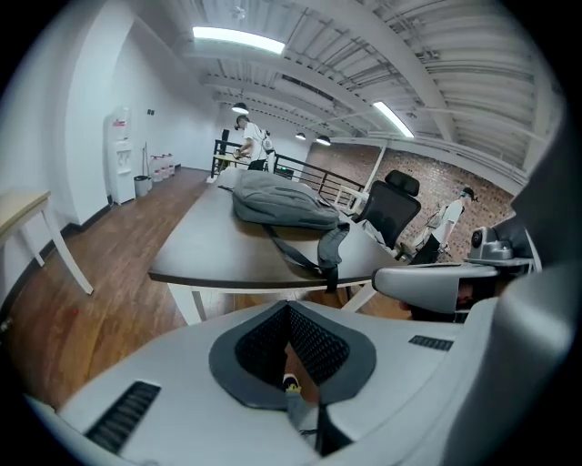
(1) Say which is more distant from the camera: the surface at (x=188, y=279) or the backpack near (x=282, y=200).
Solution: backpack near (x=282, y=200)
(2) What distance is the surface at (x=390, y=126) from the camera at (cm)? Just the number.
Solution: 267.1
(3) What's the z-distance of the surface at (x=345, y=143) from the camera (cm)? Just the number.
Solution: 455.1
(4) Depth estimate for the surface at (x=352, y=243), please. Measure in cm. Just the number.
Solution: 56.3
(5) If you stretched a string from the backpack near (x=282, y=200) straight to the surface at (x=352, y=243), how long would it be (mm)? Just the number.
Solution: 366
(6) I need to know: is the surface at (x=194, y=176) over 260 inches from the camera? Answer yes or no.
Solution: no
